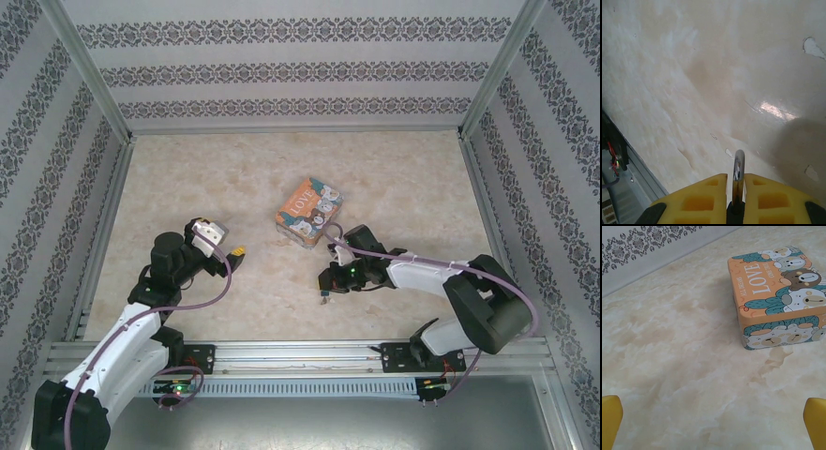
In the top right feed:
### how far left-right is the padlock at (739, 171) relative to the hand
right by 4 mm

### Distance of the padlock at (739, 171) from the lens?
83 mm

